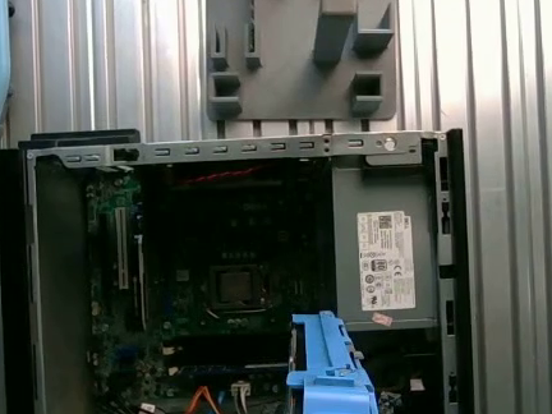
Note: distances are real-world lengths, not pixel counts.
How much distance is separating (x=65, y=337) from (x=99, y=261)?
9.9cm

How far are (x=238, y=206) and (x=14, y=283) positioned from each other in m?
0.226

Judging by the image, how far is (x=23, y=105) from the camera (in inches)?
22.42

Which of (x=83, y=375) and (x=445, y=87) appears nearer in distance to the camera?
(x=83, y=375)

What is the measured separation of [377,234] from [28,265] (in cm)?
27.0

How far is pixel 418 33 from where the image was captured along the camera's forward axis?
561 mm

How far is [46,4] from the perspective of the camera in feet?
1.888

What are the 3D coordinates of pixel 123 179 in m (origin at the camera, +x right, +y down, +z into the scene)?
(-0.162, -0.029, 0.546)

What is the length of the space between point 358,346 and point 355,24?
13.32 inches

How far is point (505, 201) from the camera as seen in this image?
21.61 inches

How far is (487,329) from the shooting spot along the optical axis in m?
0.544

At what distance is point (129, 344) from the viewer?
0.534 metres

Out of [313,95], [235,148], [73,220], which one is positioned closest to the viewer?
[235,148]

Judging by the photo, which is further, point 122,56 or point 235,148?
point 122,56

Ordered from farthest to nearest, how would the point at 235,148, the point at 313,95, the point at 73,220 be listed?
the point at 313,95 → the point at 73,220 → the point at 235,148

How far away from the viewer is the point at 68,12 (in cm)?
57.4

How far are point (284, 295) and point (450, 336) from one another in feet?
0.650

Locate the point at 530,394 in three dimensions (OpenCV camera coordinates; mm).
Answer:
(284, 209, 540)

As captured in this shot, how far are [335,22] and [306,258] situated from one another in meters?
0.236

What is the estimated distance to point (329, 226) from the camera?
16.43 inches

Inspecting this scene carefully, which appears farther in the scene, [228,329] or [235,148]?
[228,329]

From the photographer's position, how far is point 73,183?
519mm

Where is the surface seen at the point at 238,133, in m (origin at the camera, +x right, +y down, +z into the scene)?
(-0.041, -0.080, 0.558)
